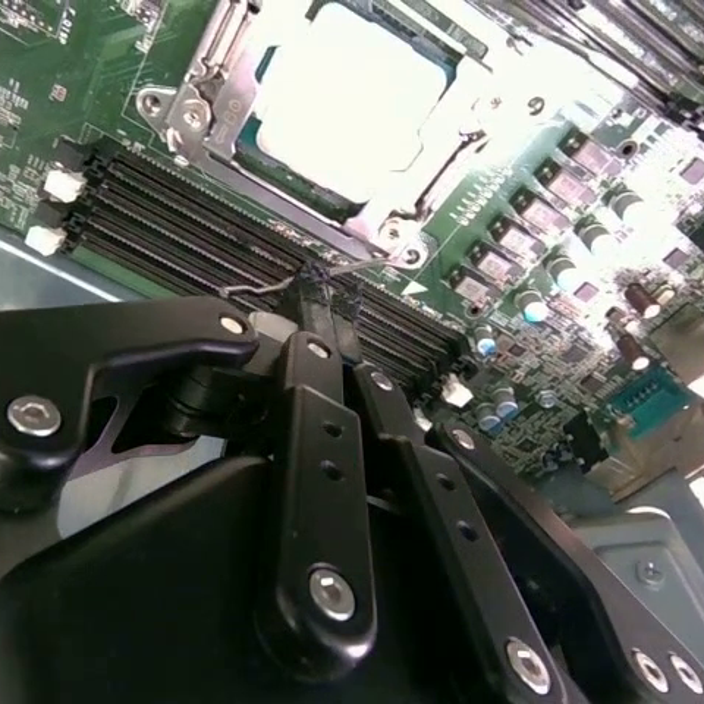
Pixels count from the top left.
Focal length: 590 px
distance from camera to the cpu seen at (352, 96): 157 millimetres
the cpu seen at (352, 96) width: 44 millimetres
